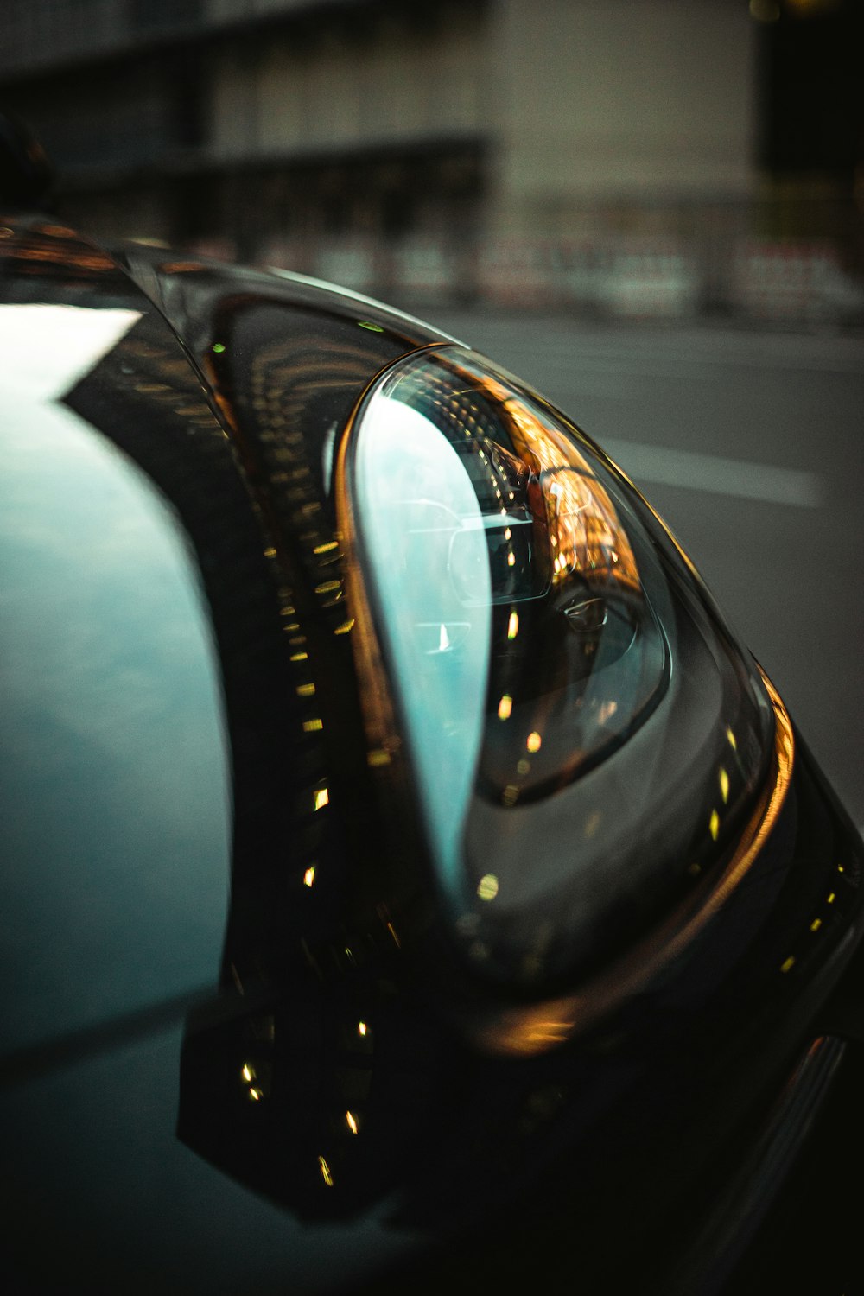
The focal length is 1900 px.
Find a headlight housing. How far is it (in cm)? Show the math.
Pixel: (540, 673)
Opposite edges: (431, 352), (628, 948)
Apparent size = sqrt((628 - 431)^2 + (948 - 352)^2) = 628 px
Actual size ≈ 30.0 cm
Distance from the camera = focal length * actual size / apparent size = 1900 * 30.0 / 628 = 90.8 cm
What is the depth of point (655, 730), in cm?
91.6
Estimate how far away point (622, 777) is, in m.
0.88
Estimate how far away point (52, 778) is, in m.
0.81
